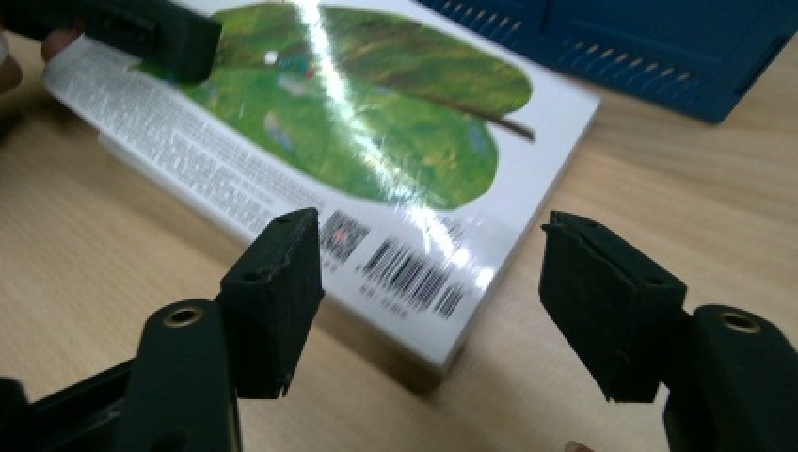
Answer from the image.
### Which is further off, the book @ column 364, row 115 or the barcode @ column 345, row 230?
the book

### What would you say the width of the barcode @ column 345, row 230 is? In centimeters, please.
1.2 cm

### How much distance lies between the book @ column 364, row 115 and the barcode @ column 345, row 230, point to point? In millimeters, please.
49 mm

